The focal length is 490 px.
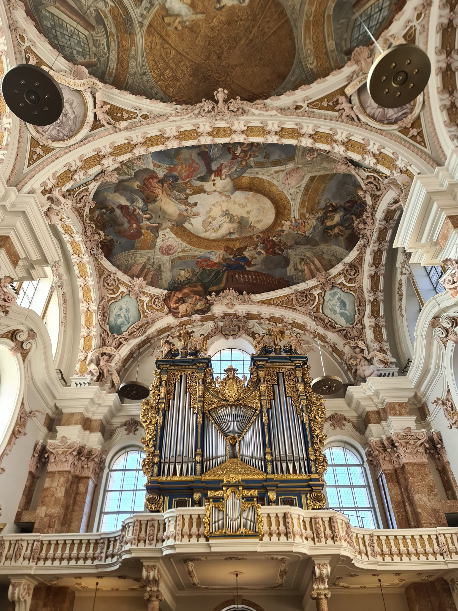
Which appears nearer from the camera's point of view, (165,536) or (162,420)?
(165,536)

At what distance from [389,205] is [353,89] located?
3.33 meters

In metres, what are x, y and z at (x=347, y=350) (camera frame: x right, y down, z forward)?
(3.64, 1.38, 15.16)

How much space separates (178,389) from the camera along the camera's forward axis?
1284cm

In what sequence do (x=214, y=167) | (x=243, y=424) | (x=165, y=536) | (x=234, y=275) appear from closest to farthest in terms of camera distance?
(x=165, y=536) < (x=243, y=424) < (x=214, y=167) < (x=234, y=275)

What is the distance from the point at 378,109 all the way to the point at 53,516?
40.0 ft

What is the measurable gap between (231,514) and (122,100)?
32.1ft

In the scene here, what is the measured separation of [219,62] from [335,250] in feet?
21.5

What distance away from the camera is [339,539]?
9266mm

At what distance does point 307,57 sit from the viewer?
38.7 feet

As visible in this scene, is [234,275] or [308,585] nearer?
[308,585]

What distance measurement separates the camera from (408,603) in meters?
11.0

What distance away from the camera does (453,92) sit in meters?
10.4

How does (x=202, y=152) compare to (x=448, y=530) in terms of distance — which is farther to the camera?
(x=202, y=152)

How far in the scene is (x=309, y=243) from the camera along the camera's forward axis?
15.7 m

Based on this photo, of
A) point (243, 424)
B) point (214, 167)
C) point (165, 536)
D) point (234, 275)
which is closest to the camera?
point (165, 536)

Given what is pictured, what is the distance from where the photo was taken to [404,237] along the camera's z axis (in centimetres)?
1079

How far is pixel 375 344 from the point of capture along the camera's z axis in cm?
1472

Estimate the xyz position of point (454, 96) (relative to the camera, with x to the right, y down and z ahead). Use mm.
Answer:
(4755, -4407, 10414)

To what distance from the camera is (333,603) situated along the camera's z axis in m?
11.1

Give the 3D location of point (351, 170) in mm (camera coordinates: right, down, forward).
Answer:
(3277, -3595, 13156)

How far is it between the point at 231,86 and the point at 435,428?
10.2 meters

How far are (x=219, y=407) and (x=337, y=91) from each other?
8181 mm
